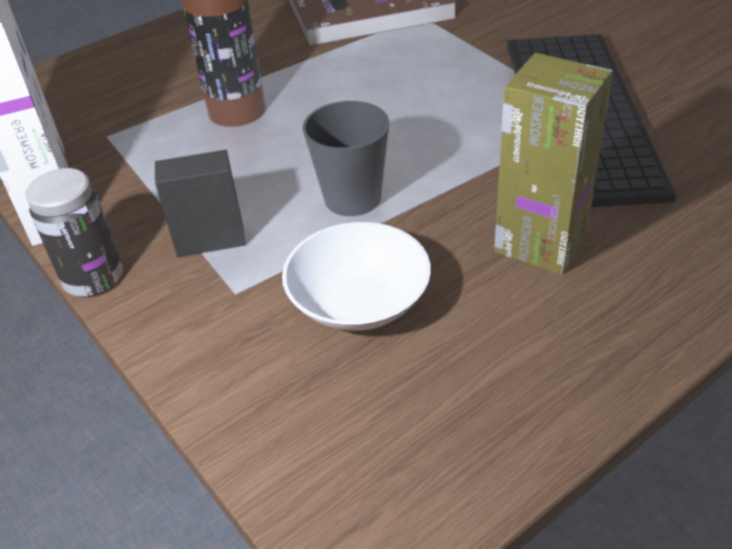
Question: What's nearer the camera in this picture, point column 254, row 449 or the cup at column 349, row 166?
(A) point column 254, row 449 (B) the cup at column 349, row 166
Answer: A

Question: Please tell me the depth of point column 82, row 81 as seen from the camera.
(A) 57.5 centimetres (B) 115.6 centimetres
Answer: B

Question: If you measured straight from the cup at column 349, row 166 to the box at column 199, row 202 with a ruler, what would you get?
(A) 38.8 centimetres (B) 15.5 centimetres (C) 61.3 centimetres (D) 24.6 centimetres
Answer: B

